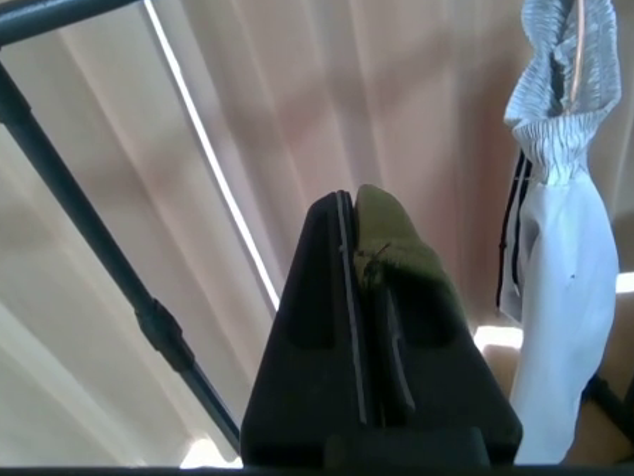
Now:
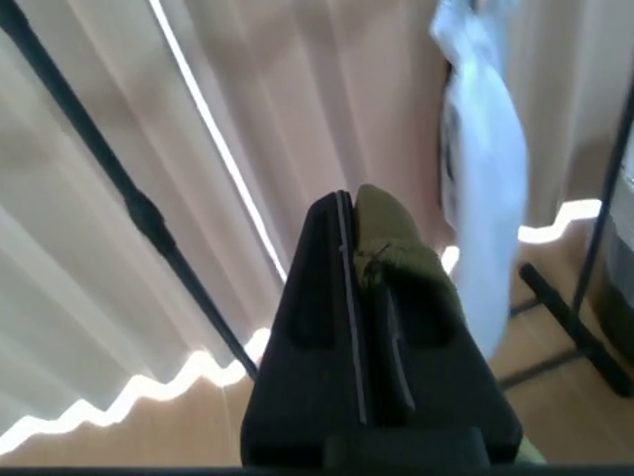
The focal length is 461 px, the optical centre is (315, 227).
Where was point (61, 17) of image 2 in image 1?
[72, 90]
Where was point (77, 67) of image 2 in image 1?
[86, 142]
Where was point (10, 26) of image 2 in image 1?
[3, 108]
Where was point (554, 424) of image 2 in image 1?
out of view
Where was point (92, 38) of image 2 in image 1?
[105, 113]
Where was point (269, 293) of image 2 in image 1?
hidden
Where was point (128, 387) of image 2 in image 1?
out of view
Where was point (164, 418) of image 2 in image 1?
out of view
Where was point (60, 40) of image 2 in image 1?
[69, 114]
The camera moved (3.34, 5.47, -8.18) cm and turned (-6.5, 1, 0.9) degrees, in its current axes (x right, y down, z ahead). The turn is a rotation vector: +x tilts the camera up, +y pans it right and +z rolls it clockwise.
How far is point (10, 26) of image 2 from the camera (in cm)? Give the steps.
Match in image 1: (3, 108)
Lens distortion: small
With the camera's turn undone = (3, 108) rotated by (6.5, -1, -0.9) degrees = (-23, 54)
Disparity in x = -23 - 10 = -33 px
Pixels from centre = -23 - 315 = -338 px
Depth = (focal length × move right - pixels from centre × move ahead) / disparity = (461 × 3.34 - (-338) × (-8.18)) / (-33) = (1539.74 - 2764.84) / (-33) = -1225.1 / (-33) = 37.1 cm
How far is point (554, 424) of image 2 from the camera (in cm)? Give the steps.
Match in image 1: out of view, so can't triangulate
Depth ≈ 101.1 cm
